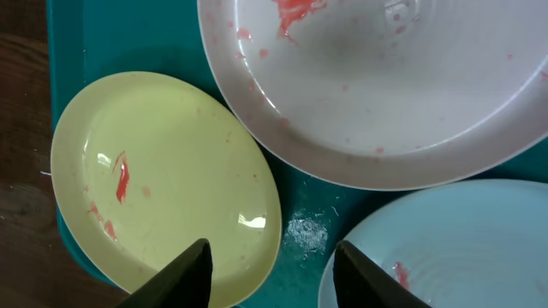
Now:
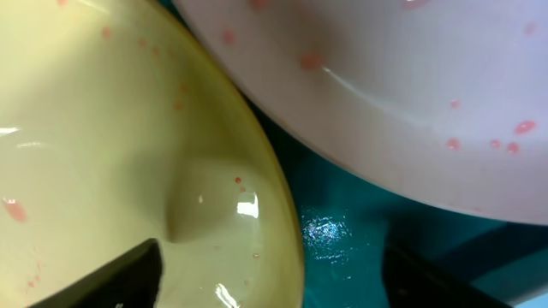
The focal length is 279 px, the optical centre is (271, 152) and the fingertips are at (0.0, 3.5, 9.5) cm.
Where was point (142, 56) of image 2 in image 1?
[213, 120]
